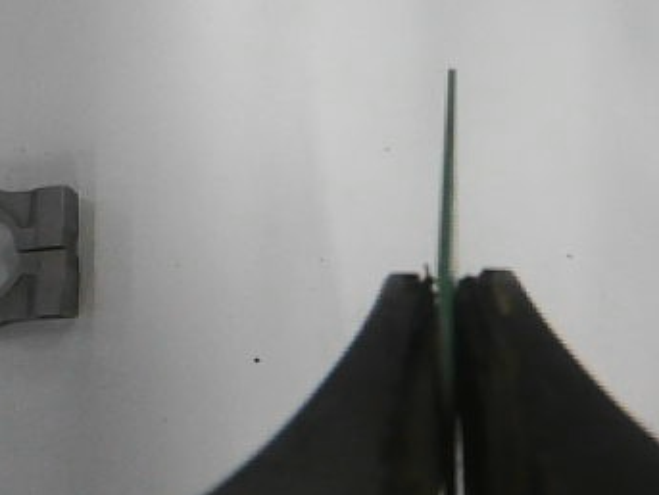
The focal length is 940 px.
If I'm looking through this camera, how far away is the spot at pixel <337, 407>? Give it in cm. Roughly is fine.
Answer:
About 9 centimetres from the camera.
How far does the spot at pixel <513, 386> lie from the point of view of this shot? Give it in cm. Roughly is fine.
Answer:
Around 9 centimetres.
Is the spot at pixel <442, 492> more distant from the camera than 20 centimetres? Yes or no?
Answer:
no
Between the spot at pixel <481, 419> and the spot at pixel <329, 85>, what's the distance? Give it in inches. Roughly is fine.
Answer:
I'd say 8 inches.
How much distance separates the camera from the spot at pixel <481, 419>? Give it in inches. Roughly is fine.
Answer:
Somewhere near 4 inches.
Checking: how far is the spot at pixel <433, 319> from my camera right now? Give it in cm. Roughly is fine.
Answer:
Approximately 12 centimetres.
